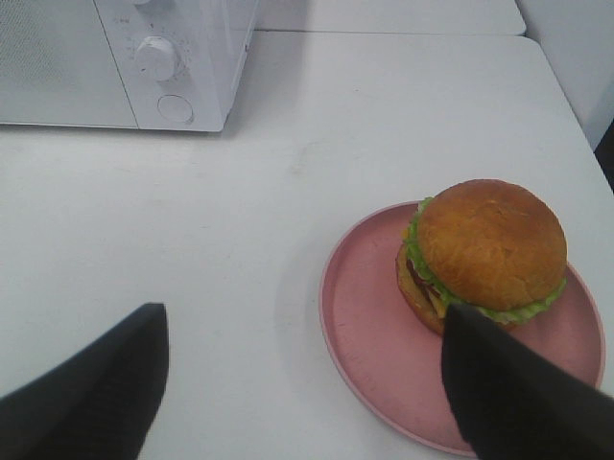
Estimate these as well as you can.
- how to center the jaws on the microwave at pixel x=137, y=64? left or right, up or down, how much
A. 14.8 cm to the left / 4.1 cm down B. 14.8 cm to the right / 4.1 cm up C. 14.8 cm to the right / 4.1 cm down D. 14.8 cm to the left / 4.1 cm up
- D. 14.8 cm to the left / 4.1 cm up
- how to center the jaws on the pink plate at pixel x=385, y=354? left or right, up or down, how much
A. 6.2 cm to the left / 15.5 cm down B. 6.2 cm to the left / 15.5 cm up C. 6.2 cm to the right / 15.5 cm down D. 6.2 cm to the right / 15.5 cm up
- C. 6.2 cm to the right / 15.5 cm down
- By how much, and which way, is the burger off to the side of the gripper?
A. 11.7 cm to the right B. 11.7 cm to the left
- A. 11.7 cm to the right
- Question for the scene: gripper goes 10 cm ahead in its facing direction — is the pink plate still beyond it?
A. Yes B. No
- A. Yes
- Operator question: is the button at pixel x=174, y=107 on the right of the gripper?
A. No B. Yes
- A. No
